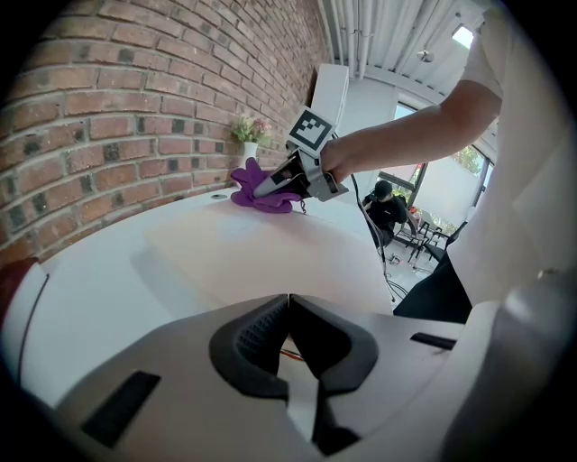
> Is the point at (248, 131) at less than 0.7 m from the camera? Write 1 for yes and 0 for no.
1
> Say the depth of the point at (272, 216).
0.302 m
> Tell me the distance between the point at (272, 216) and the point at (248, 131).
0.431 m
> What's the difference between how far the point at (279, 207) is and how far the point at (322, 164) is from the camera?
0.055 m
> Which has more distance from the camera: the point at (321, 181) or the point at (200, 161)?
the point at (200, 161)
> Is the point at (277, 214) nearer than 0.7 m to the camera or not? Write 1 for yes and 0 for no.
1
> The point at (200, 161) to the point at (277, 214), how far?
0.382 m
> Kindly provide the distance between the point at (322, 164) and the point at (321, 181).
0.032 m
